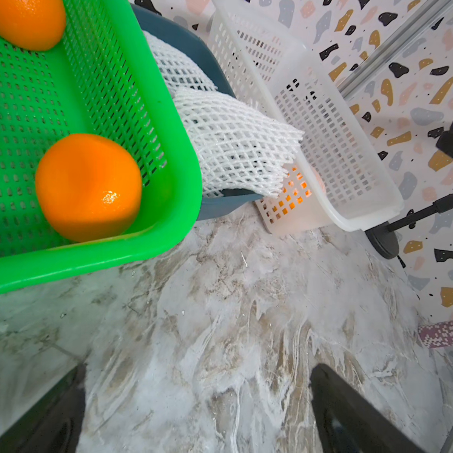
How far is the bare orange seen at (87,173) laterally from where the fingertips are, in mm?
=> left 71 mm
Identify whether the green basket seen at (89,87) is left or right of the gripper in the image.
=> left
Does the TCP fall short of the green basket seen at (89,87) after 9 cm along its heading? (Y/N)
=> Y
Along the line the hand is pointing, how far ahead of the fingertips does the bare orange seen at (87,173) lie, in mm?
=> 101 mm
